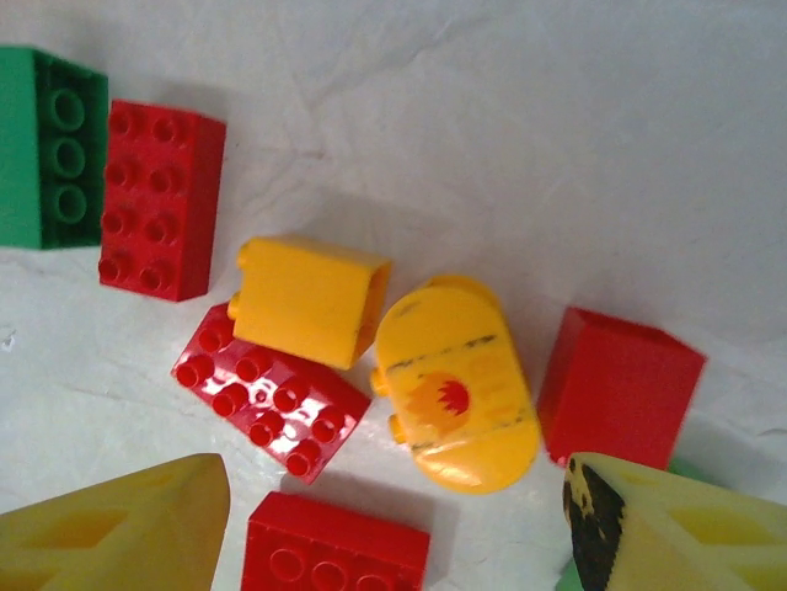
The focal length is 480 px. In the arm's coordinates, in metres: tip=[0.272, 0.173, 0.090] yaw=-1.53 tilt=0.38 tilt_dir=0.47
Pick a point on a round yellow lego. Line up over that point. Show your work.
Round yellow lego: at (449, 372)
Where the gripper would land: (421, 399)
Offset right in the image ≈ 0.008 m
Offset up in the image ≈ 0.008 m
Image right, in the arm's axes = (cos(yaw), sin(yaw)) = (cos(-1.53), sin(-1.53)) = (0.041, -0.999)
Image up, in the arm's axes = (-sin(yaw), cos(yaw)) = (0.999, 0.041)
Move = offset right × image right + offset up × image up = 0.008 × (0.041, -0.999) + 0.008 × (0.999, 0.041) = (0.008, -0.008) m
New position = tip + move = (0.272, 0.173) + (0.008, -0.008) = (0.280, 0.165) m
Distance to move = √(0.008² + (-0.008)²) = 0.011 m
Lined up before the move (within 0.02 m)? 0.011 < 0.02, so yes
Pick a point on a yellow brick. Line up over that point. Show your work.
Yellow brick: at (310, 298)
Where the gripper would land: (421, 399)
Offset right in the image ≈ -0.032 m
Offset up in the image ≈ 0.028 m
Image right, in the arm's axes = (cos(yaw), sin(yaw)) = (cos(-1.53), sin(-1.53)) = (0.041, -0.999)
Image up, in the arm's axes = (-sin(yaw), cos(yaw)) = (0.999, 0.041)
Move = offset right × image right + offset up × image up = -0.032 × (0.041, -0.999) + 0.028 × (0.999, 0.041) = (0.027, 0.033) m
New position = tip + move = (0.272, 0.173) + (0.027, 0.033) = (0.299, 0.206) m
Distance to move = √(0.027² + 0.033²) = 0.043 m
Lined up before the move (within 0.02 m)? 0.043 ≥ 0.02, so no
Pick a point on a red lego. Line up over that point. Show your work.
Red lego: at (165, 150)
Where the gripper would land: (421, 399)
Offset right in the image ≈ -0.084 m
Offset up in the image ≈ 0.075 m
Image right, in the arm's axes = (cos(yaw), sin(yaw)) = (cos(-1.53), sin(-1.53)) = (0.041, -0.999)
Image up, in the arm's axes = (-sin(yaw), cos(yaw)) = (0.999, 0.041)
Move = offset right × image right + offset up × image up = -0.084 × (0.041, -0.999) + 0.075 × (0.999, 0.041) = (0.071, 0.087) m
New position = tip + move = (0.272, 0.173) + (0.071, 0.087) = (0.343, 0.260) m
Distance to move = √(0.071² + 0.087²) = 0.112 m
Lined up before the move (within 0.02 m)? 0.112 ≥ 0.02, so no
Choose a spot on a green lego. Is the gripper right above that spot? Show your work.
Green lego: at (53, 99)
Where the gripper would land: (421, 399)
Offset right in the image ≈ -0.120 m
Offset up in the image ≈ 0.093 m
Image right, in the arm's axes = (cos(yaw), sin(yaw)) = (cos(-1.53), sin(-1.53)) = (0.041, -0.999)
Image up, in the arm's axes = (-sin(yaw), cos(yaw)) = (0.999, 0.041)
Move = offset right × image right + offset up × image up = -0.120 × (0.041, -0.999) + 0.093 × (0.999, 0.041) = (0.088, 0.124) m
New position = tip + move = (0.272, 0.173) + (0.088, 0.124) = (0.360, 0.297) m
Distance to move = √(0.088² + 0.124²) = 0.152 m
Lined up (within 0.02 m)? 0.152 ≥ 0.02, so no
